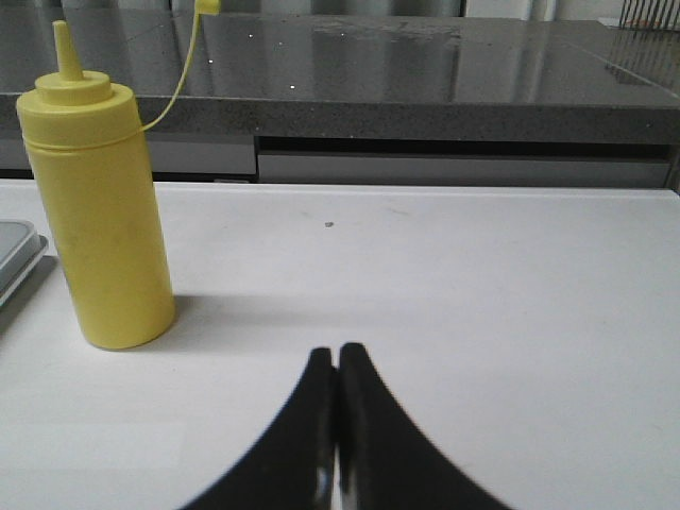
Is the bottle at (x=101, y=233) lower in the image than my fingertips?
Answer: No
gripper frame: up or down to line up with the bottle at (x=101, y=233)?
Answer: Down
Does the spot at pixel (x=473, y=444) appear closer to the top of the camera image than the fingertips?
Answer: No
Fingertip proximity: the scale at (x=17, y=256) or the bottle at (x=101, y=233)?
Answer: The bottle
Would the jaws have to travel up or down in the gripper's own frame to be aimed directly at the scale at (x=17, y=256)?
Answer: Down
